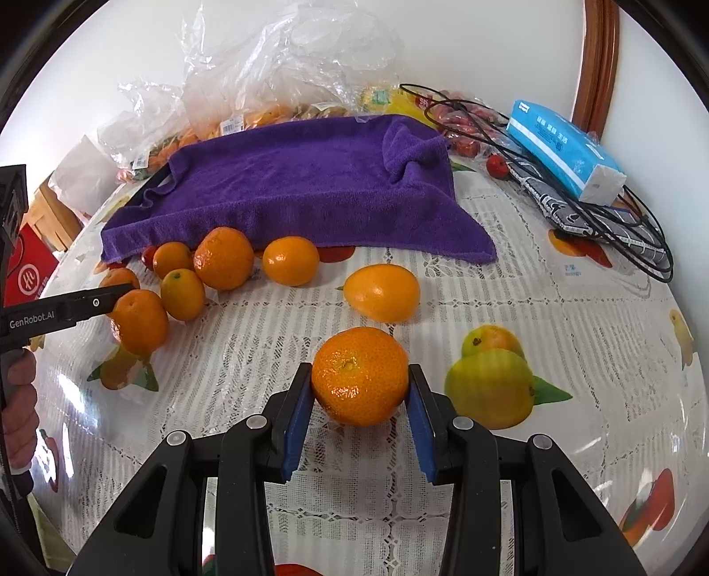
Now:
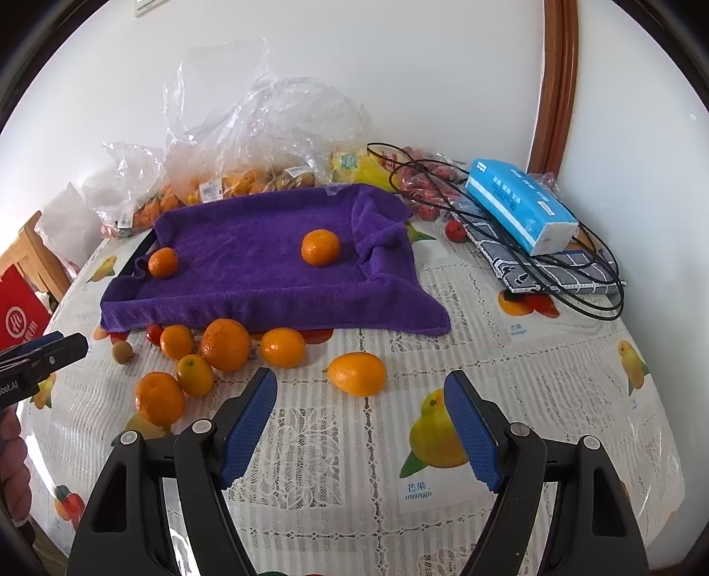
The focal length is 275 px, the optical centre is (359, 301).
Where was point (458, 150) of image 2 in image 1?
[498, 104]
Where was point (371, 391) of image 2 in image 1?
[398, 316]
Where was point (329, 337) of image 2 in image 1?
[350, 256]
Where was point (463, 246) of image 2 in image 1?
[506, 183]
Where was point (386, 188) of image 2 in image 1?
[421, 120]
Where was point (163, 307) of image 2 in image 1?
[162, 225]
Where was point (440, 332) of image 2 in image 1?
[485, 258]
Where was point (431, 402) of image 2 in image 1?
[474, 340]
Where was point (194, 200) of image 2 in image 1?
[214, 139]
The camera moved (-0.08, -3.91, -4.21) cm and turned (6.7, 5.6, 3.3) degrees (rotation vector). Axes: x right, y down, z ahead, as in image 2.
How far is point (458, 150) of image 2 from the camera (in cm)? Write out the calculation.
In image 1: (498, 104)
Lens distortion: too large to triangulate
Estimated depth ≈ 47.3 cm
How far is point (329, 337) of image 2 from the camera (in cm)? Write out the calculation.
In image 1: (350, 256)
Lens distortion: small
Corrected for the turn = (350, 256) rotated by (-6.7, -5.6, -3.3) degrees = (322, 290)
Shift in y = 290 - 337 = -47 px
Pixels from centre = 290 - 301 = -11 px
Depth = (focal length * move down - pixels from centre * move ahead) / shift = (275 * (-3.91) - (-11) * (-4.21)) / (-47) = (-1075.25 - 46.31) / (-47) = -1121.56 / (-47) = 23.9 cm
